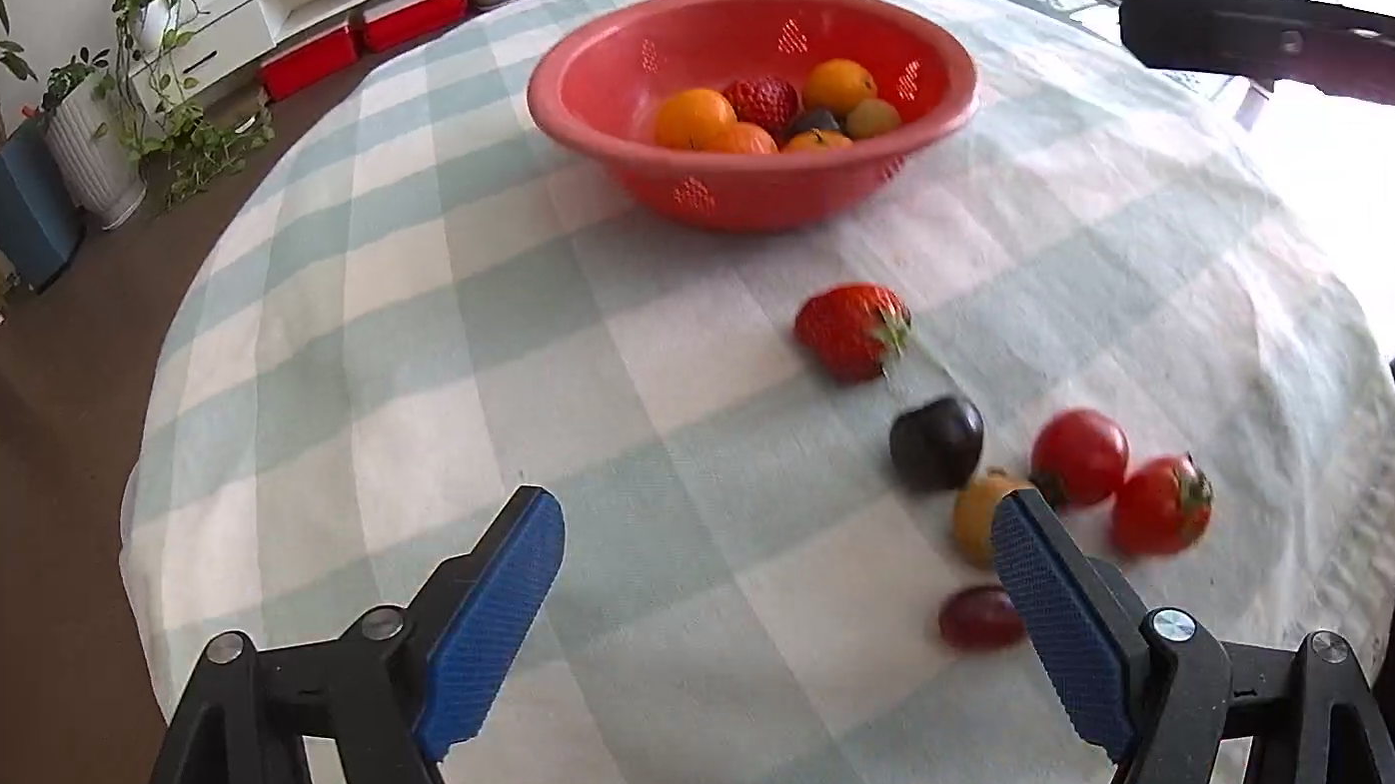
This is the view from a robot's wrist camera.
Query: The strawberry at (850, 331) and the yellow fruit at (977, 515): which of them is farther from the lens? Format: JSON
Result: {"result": "strawberry"}
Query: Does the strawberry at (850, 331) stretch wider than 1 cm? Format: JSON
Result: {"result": true}
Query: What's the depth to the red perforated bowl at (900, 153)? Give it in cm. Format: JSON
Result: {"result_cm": 19.6}
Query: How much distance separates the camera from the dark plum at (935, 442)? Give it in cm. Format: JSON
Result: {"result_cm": 16.8}
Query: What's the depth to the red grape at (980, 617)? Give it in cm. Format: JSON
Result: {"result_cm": 14.0}
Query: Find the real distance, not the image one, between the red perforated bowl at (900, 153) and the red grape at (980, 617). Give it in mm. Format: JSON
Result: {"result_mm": 145}
